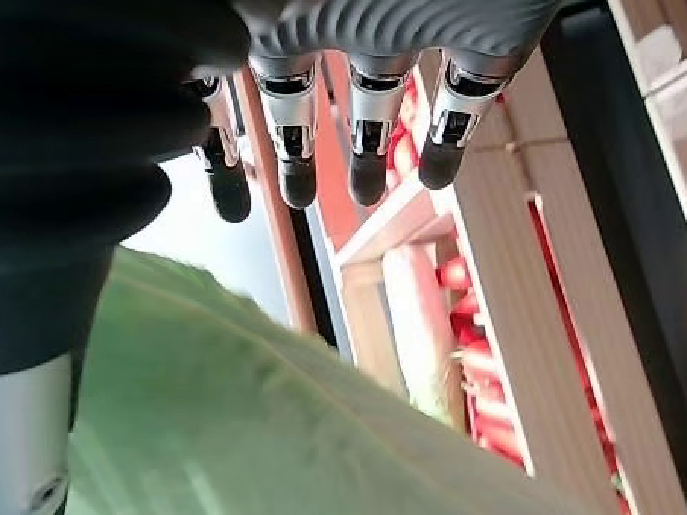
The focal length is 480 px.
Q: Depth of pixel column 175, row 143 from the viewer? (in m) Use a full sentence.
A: In camera coordinates, pixel column 175, row 143 has a depth of 0.06 metres.
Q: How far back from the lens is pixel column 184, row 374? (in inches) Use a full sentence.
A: From the lens, pixel column 184, row 374 is about 4 inches away.
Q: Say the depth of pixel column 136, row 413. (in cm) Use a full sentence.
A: Seen from the camera, pixel column 136, row 413 lies at a depth of 10 centimetres.
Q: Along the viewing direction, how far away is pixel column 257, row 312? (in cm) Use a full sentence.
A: The depth of pixel column 257, row 312 is 12 centimetres.
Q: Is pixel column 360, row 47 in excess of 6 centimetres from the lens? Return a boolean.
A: True
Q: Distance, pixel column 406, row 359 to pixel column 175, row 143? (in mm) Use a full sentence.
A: In the real scene, pixel column 406, row 359 and pixel column 175, row 143 are separated by 673 millimetres, point to point.
